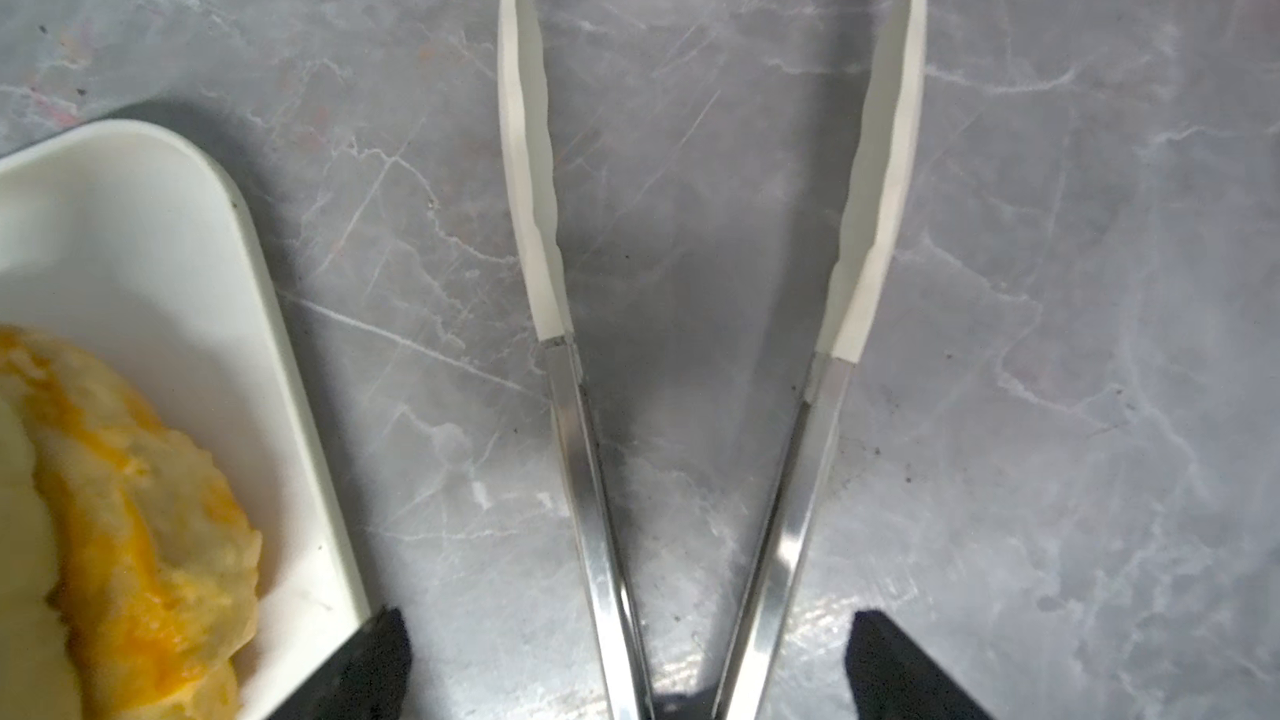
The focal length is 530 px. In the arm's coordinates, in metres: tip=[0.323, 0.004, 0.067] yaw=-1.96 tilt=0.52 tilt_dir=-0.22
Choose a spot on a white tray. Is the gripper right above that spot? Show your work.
White tray: at (88, 239)
Where the gripper would land: (638, 535)
Gap right in the picture ~ -0.159 m
Gap up in the picture ~ 0.081 m
Picture right, in the arm's axes = (cos(yaw), sin(yaw)) = (cos(-1.96), sin(-1.96)) = (-0.379, -0.925)
Picture up, in the arm's axes = (-sin(yaw), cos(yaw)) = (0.925, -0.379)
Move = gap right * picture right + gap up * picture up = -0.159 * (-0.379, -0.925) + 0.081 * (0.925, -0.379) = (0.135, 0.116) m
New position = tip + move = (0.323, 0.004) + (0.135, 0.116) = (0.458, 0.120) m
Distance to move = sqrt(0.135**2 + 0.116**2) = 0.178 m
Lined up (within 0.02 m)? 0.178 >= 0.02, so no
